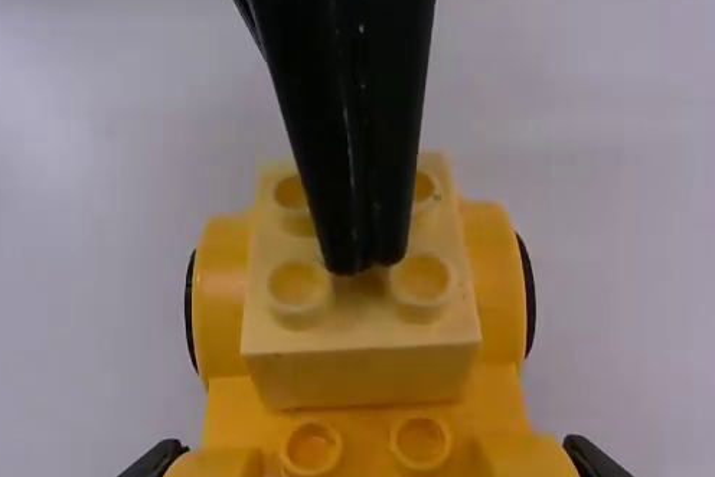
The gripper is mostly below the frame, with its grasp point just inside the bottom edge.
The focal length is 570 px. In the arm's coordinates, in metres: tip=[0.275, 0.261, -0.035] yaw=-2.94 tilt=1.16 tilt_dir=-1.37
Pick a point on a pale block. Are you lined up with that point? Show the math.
Pale block: pixel (361, 352)
Spot straight below the gripper: (376, 471)
Gap right in the image ≈ -0.002 m
Gap up in the image ≈ 0.005 m
Image right, in the arm's axes = (cos(yaw), sin(yaw)) = (cos(-2.94), sin(-2.94)) = (-0.980, -0.200)
Image up, in the arm's axes = (-sin(yaw), cos(yaw)) = (0.200, -0.980)
Move = gap right × image right + gap up × image up = -0.002 × (-0.980, -0.200) + 0.005 × (0.200, -0.980) = (0.003, -0.004) m
New position = tip + move = (0.275, 0.261) + (0.003, -0.004) = (0.278, 0.257) m
Length of the move = √(0.003² + (-0.004)²) = 0.005 m
Lined up (within 0.02 m)? 0.005 < 0.02, so yes
